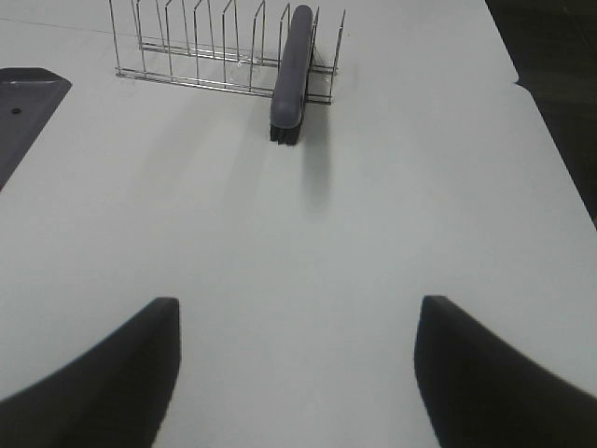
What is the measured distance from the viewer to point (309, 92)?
0.67 meters

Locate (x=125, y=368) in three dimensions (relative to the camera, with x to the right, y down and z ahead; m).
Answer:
(-0.031, 0.028, 0.083)

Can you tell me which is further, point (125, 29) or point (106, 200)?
point (125, 29)

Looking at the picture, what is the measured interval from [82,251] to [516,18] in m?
3.11

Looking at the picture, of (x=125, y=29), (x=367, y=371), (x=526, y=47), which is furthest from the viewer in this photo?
(x=526, y=47)

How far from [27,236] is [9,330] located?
0.10m

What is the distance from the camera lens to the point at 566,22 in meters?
2.88

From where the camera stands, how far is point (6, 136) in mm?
543

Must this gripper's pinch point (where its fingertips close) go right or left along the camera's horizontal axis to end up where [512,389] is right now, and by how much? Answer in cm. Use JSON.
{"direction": "right", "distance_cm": 3.5}

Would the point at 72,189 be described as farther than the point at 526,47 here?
No

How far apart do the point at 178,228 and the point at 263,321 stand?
136mm

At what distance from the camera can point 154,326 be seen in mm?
97

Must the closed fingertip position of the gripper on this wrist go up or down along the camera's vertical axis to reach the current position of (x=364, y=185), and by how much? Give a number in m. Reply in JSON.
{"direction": "up", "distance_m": 0.057}

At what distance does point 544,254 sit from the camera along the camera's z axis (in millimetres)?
490

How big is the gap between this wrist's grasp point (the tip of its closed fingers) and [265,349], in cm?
28.5

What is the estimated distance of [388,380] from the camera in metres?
0.38

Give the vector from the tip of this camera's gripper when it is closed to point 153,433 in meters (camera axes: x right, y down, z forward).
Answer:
(-0.031, 0.017, -0.020)

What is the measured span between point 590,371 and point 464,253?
0.479ft

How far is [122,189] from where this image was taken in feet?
1.65

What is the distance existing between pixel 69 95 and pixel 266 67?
0.898 ft

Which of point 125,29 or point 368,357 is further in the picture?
point 125,29

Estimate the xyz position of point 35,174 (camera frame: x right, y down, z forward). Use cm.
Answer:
(-28.3, -3.6, 50.8)

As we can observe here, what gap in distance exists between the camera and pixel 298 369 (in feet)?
1.25

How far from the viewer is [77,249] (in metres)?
0.44

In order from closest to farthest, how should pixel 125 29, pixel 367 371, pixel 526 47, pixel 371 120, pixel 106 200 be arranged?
1. pixel 367 371
2. pixel 106 200
3. pixel 371 120
4. pixel 125 29
5. pixel 526 47

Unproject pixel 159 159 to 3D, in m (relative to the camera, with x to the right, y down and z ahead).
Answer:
(-0.162, -0.056, 0.543)

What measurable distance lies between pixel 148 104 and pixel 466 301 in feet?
1.49
